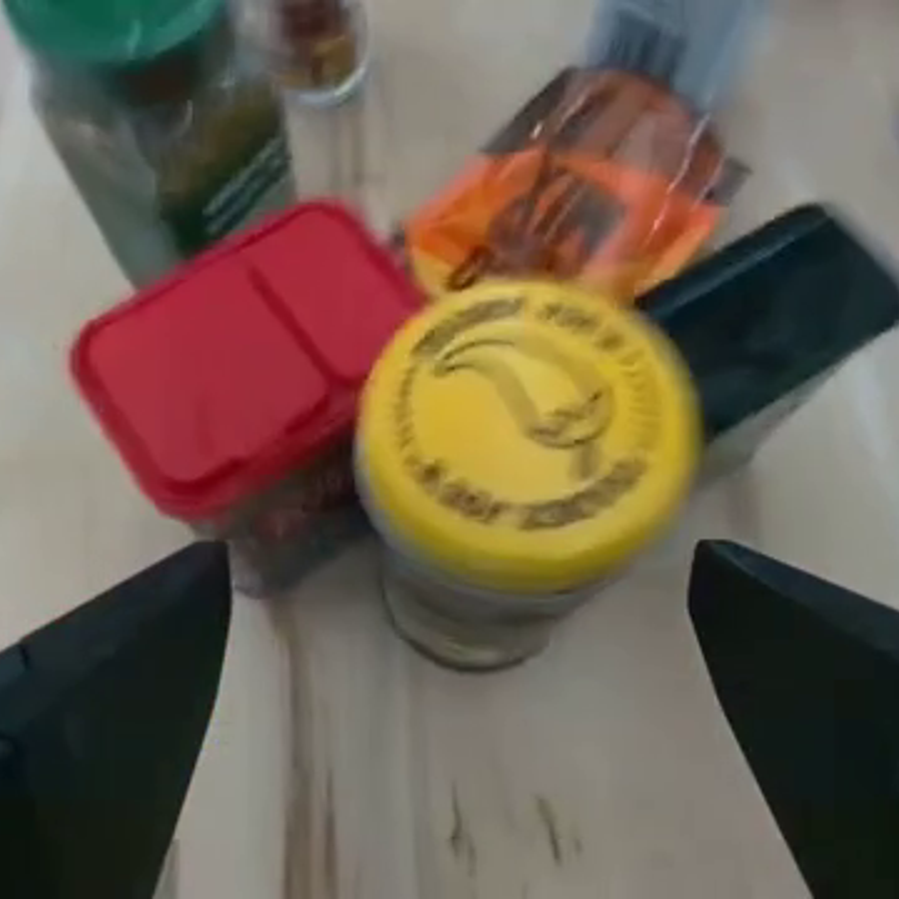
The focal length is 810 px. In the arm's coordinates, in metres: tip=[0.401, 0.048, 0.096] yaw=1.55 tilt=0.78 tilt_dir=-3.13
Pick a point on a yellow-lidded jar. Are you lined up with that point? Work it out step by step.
Yellow-lidded jar: pixel (530, 408)
Where the gripper would land, going straight down: (466, 594)
Gap right in the image ≈ 0.009 m
Gap up in the image ≈ 0.024 m
Image right, in the arm's axes = (cos(yaw), sin(yaw)) = (cos(1.55), sin(1.55)) = (0.021, 1.000)
Image up, in the arm's axes = (-sin(yaw), cos(yaw)) = (-1.000, 0.021)
Move = gap right * image right + gap up * image up = 0.009 * (0.021, 1.000) + 0.024 * (-1.000, 0.021) = (-0.024, 0.010) m
Target = tip + move = (0.401, 0.048) + (-0.024, 0.010) = (0.377, 0.058) m
Distance to move = sqrt((-0.024)^2 + 0.010^2) = 0.026 m
Lined up (within 0.02 m)? 0.026 >= 0.02, so no
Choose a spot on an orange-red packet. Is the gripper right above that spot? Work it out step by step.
Orange-red packet: pixel (585, 201)
Where the gripper would land, going straight down: (466, 594)
Gap right in the image ≈ 0.043 m
Gap up in the image ≈ 0.135 m
Image right, in the arm's axes = (cos(yaw), sin(yaw)) = (cos(1.55), sin(1.55)) = (0.021, 1.000)
Image up, in the arm's axes = (-sin(yaw), cos(yaw)) = (-1.000, 0.021)
Move = gap right * image right + gap up * image up = 0.043 * (0.021, 1.000) + 0.135 * (-1.000, 0.021) = (-0.134, 0.046) m
Target = tip + move = (0.401, 0.048) + (-0.134, 0.046) = (0.267, 0.094) m
Distance to move = sqrt((-0.134)^2 + 0.046^2) = 0.142 m
Lined up (within 0.02 m)? 0.142 >= 0.02, so no
